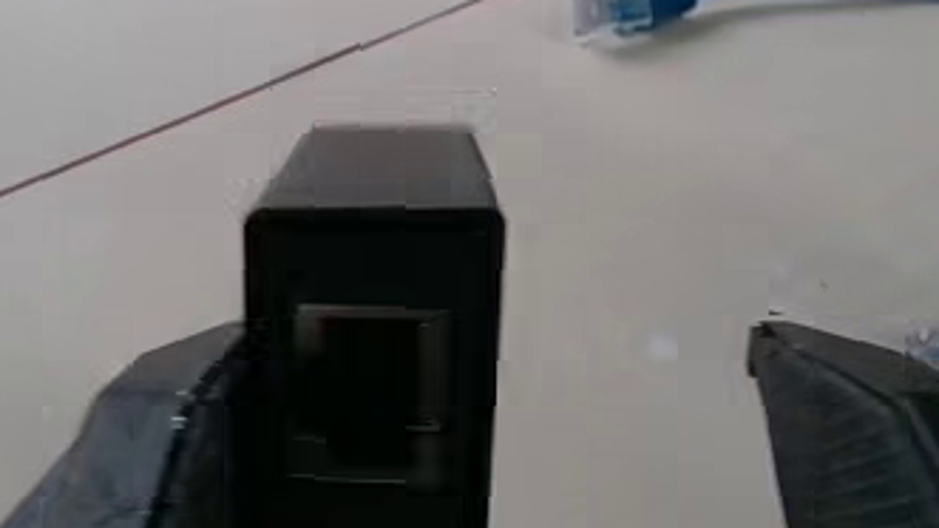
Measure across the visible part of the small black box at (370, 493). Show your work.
True span ~ 2.0 cm
Endpoints: (241, 492), (485, 495)
Span in pixels = sqrt((485 - 241)**2 + (495 - 492)**2) = 244 px
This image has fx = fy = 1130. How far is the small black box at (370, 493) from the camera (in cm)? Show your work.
Depth = focal length * true span / span in pixels = 1130 * 2.0 / 244 = 9.3 cm
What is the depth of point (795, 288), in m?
0.215
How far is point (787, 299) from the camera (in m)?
0.212
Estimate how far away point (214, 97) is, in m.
0.257
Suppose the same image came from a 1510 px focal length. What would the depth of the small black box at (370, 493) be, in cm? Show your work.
Depth = focal length * true span / span in pixels = 1510 * 2.0 / 244 = 12.4 cm
